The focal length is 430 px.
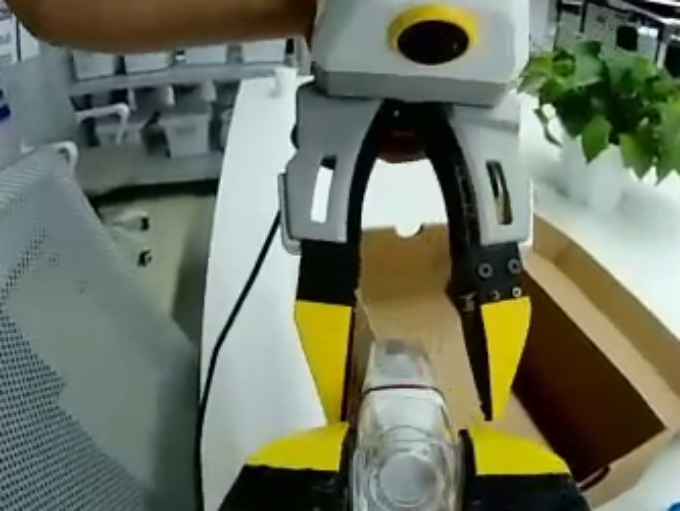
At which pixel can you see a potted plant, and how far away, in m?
(621,111), 0.545 m

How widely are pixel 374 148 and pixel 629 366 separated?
1.154ft

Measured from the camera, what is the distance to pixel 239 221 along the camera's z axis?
0.601m

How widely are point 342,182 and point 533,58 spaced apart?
2.184ft

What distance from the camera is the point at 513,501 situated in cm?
6.8

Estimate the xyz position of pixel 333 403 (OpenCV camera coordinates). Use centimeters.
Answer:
(-0.3, 5.4, 15.2)

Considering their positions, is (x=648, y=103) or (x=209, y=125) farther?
(x=209, y=125)

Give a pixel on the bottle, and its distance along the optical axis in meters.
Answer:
(407, 489), 0.097 meters

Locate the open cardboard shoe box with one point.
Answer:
(611, 356)

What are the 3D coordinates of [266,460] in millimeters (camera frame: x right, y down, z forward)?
(-17, 45, 87)

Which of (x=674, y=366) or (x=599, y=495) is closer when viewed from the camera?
(x=599, y=495)

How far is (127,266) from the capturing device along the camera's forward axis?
0.334 m

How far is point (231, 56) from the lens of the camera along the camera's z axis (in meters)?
2.212

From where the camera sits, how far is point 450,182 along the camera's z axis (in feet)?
0.553

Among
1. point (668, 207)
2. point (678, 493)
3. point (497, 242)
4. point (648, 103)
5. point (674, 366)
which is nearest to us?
point (497, 242)

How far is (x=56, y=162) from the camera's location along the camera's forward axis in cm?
26.5

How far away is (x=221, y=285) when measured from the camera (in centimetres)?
47.6

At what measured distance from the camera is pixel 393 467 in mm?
98

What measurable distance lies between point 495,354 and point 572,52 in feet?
2.076

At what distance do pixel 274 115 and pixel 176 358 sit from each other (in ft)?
2.809
